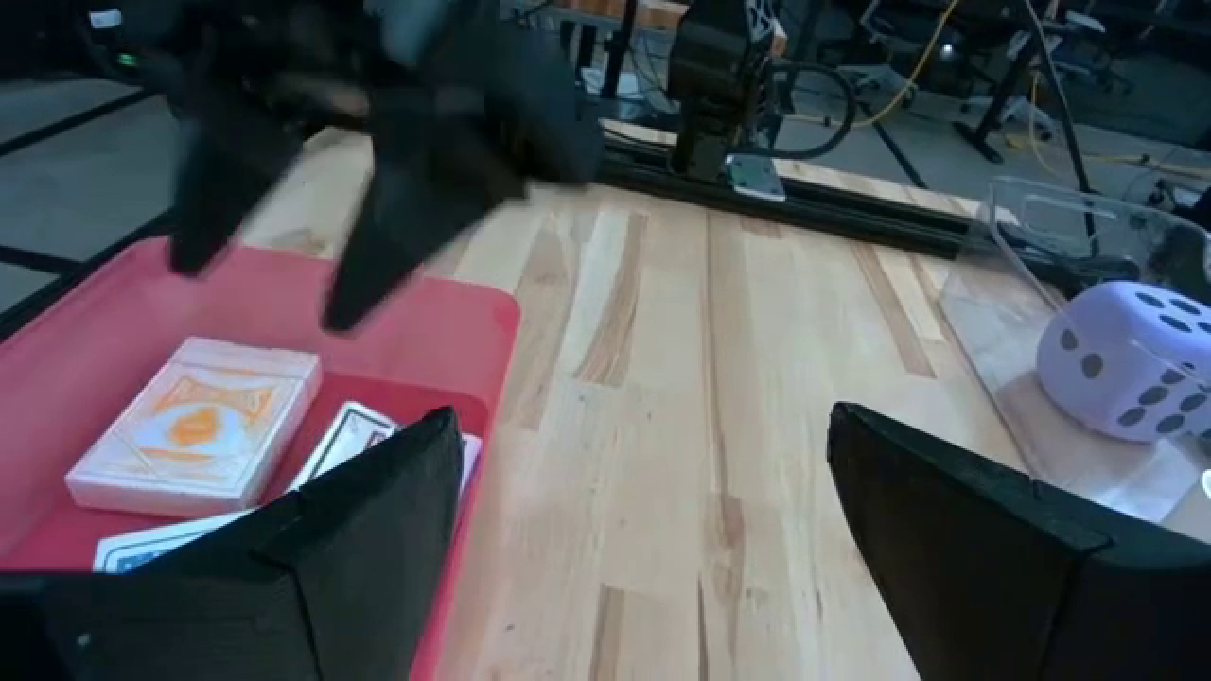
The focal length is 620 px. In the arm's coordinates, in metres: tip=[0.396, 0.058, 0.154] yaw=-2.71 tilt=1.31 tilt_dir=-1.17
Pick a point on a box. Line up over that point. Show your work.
Box: pixel (182, 460)
Where the gripper would land: below the picture
Error right in the picture ≈ -0.168 m
Error up in the picture ≈ 0.098 m
Picture right, in the arm's axes = (cos(yaw), sin(yaw)) = (cos(-2.71), sin(-2.71)) = (-0.908, -0.418)
Picture up, in the arm's axes = (-sin(yaw), cos(yaw)) = (0.418, -0.908)
Move = error right * picture right + error up * picture up = -0.168 * (-0.908, -0.418) + 0.098 * (0.418, -0.908) = (0.194, -0.019) m
New position = tip + move = (0.396, 0.058) + (0.194, -0.019) = (0.590, 0.039) m
Length of the move = sqrt(0.194^2 + (-0.019)^2) = 0.195 m
Already lined up (within 0.02 m)? 0.195 >= 0.02, so no
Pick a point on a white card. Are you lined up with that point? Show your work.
White card: pixel (127, 549)
Where the gripper would land: below the picture
Error right in the picture ≈ -0.155 m
Error up in the picture ≈ 0.047 m
Picture right, in the arm's axes = (cos(yaw), sin(yaw)) = (cos(-2.71), sin(-2.71)) = (-0.908, -0.418)
Picture up, in the arm's axes = (-sin(yaw), cos(yaw)) = (0.418, -0.908)
Move = error right * picture right + error up * picture up = -0.155 * (-0.908, -0.418) + 0.047 * (0.418, -0.908) = (0.160, 0.022) m
New position = tip + move = (0.396, 0.058) + (0.160, 0.022) = (0.556, 0.080) m
Length of the move = sqrt(0.160^2 + 0.022^2) = 0.162 m
Lined up (within 0.02 m)? 0.162 >= 0.02, so no
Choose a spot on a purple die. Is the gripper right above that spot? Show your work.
Purple die: pixel (1124, 347)
Where the gripper would land: below the picture
Error right in the picture ≈ 0.321 m
Error up in the picture ≈ 0.224 m
Picture right, in the arm's axes = (cos(yaw), sin(yaw)) = (cos(-2.71), sin(-2.71)) = (-0.908, -0.418)
Picture up, in the arm's axes = (-sin(yaw), cos(yaw)) = (0.418, -0.908)
Move = error right * picture right + error up * picture up = 0.321 * (-0.908, -0.418) + 0.224 * (0.418, -0.908) = (-0.198, -0.338) m
New position = tip + move = (0.396, 0.058) + (-0.198, -0.338) = (0.198, -0.280) m
Length of the move = sqrt((-0.198)^2 + (-0.338)^2) = 0.392 m
Lined up (within 0.02 m)? 0.392 >= 0.02, so no
